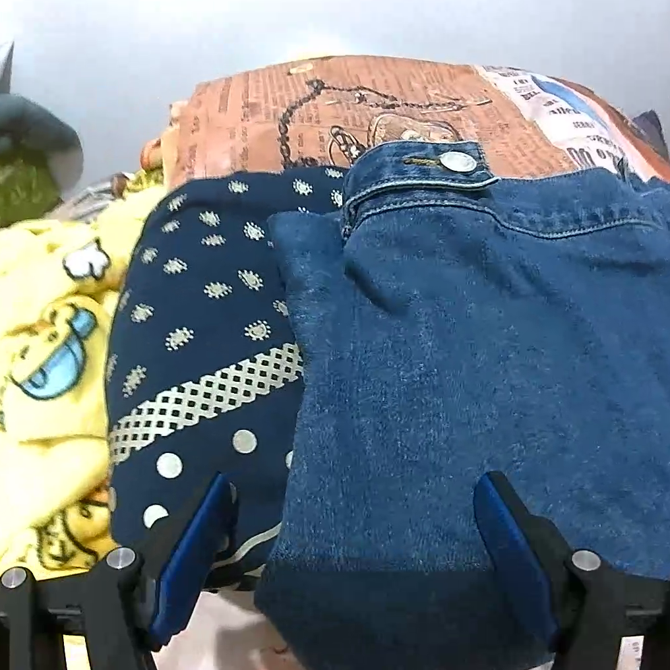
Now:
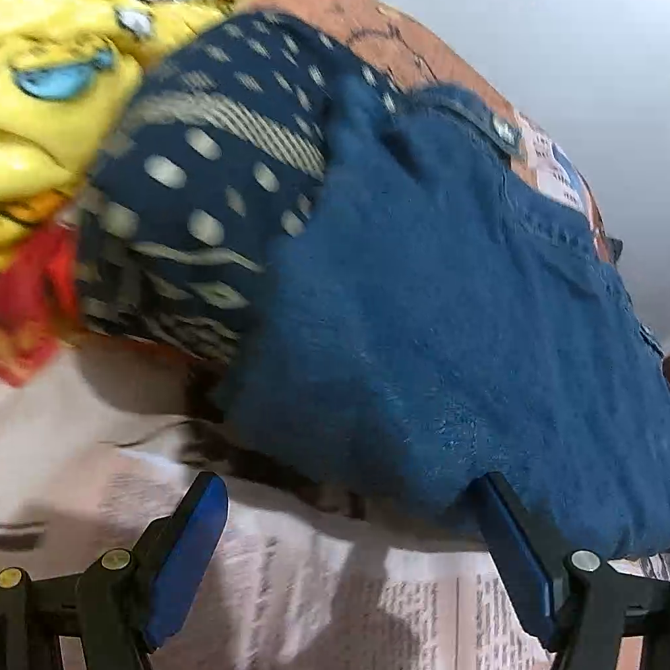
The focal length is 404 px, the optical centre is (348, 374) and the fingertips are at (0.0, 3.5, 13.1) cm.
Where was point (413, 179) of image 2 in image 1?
[386, 314]
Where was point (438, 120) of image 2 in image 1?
[380, 217]
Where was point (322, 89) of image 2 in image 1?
[267, 242]
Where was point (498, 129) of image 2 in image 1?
[453, 165]
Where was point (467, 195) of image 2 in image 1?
[457, 270]
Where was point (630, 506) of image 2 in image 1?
out of view
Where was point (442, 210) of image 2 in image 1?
[435, 322]
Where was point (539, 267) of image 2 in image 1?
[583, 273]
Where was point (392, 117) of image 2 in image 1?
[342, 231]
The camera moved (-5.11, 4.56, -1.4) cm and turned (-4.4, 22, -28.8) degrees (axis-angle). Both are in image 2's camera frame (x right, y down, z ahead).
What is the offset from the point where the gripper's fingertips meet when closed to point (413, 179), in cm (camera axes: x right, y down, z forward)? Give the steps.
Same point in image 1: (386, 314)
Lens distortion: large, but it has little effect on this depth
Corrected for the turn = (386, 314) rotated by (4.4, -22, 28.8) degrees = (268, 268)
Parallax in x = 268 - 413 = -145 px
Pixels from centre = 268 - 348 = -80 px
Depth = (focal length * move right - pixels from centre * move ahead) / parallax = (404 * (-5.11) - (-80) * (-1.4)) / (-145) = (-2064.44 - 112) / (-145) = -2176.44 / (-145) = 15.0 cm
Right of the camera ≈ 2.6 cm
Down from the camera ≈ -8.0 cm
Offset = (right, down, depth) - fingertips = (2.6, -8.0, 15.0) - (0.0, 3.5, 13.1) = (2.6, -11.5, 1.9) cm
If I closed now, would that point be between the fingertips? no
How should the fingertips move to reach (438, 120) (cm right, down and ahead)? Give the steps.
Same point in image 1: (380, 217)
Lens distortion: too large to triangulate
Depth by eye ≈ 15.9 cm
Right of the camera ≈ 4.2 cm
Down from the camera ≈ -11.9 cm
Offset = (right, down, depth) - fingertips = (4.2, -11.9, 15.9) - (0.0, 3.5, 13.1) = (4.2, -15.4, 2.8) cm
If I closed now, would that point be between the fingertips? no
